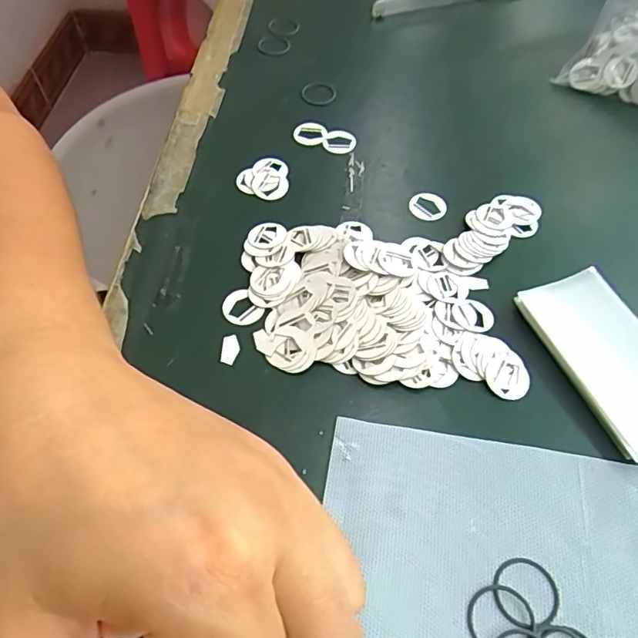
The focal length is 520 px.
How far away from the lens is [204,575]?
0.110m

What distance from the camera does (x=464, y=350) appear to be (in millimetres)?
215

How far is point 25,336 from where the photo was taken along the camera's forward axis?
0.480 feet

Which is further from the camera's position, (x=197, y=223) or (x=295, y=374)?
(x=197, y=223)

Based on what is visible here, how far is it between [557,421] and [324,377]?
0.092 meters

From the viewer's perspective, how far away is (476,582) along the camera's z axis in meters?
0.172

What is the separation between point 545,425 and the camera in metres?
0.200

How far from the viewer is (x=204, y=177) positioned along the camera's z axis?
0.269 m

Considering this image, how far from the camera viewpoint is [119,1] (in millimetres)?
1459

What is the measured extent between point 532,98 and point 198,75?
219 mm

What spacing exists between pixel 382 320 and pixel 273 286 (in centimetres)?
5.0

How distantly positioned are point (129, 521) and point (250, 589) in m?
0.030

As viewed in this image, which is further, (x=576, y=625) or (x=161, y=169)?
(x=161, y=169)

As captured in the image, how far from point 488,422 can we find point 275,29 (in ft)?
0.943

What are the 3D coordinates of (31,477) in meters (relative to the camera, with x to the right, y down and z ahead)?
(-0.063, 0.035, 0.116)

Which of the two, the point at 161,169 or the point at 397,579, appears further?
the point at 161,169

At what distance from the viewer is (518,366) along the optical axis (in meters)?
0.213

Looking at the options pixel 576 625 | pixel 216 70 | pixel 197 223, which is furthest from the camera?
pixel 216 70

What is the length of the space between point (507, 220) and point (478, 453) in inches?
4.68

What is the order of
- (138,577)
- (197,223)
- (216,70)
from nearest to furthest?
(138,577) → (197,223) → (216,70)

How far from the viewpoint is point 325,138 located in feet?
0.946

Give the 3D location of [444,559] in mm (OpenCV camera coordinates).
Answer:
(42, 81, 176)

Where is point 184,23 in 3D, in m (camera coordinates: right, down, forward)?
(-0.271, -0.595, 1.056)
